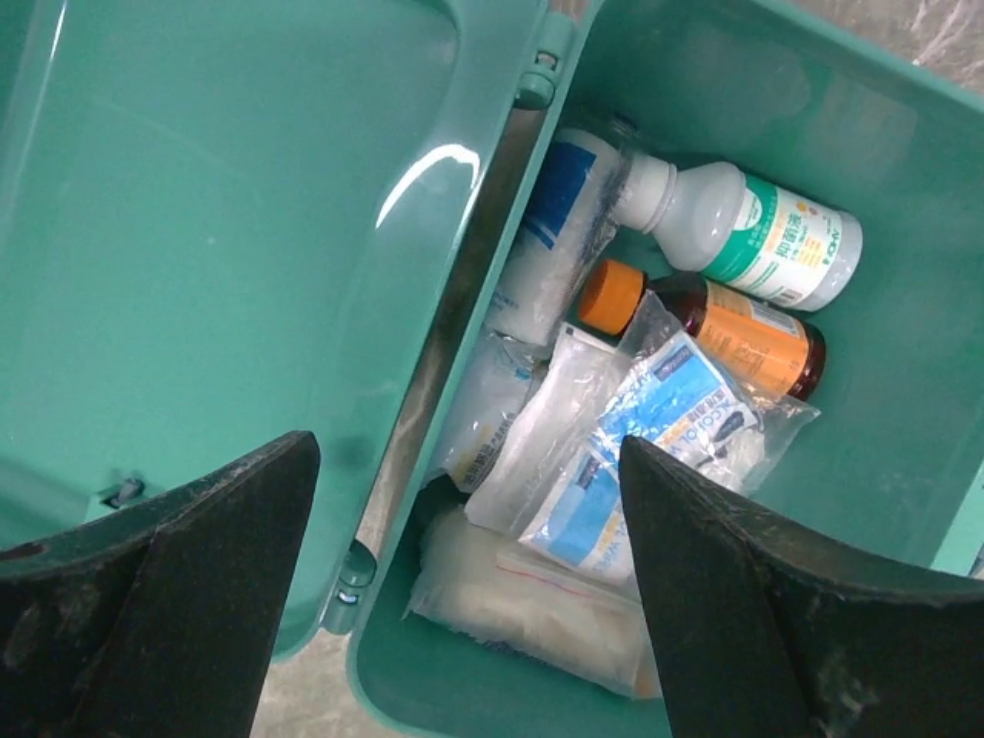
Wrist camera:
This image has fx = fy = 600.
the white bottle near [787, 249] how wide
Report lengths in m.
0.042 meters
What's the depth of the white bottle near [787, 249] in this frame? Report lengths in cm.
23.4 centimeters
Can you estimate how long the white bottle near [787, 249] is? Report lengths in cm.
9.6 centimeters
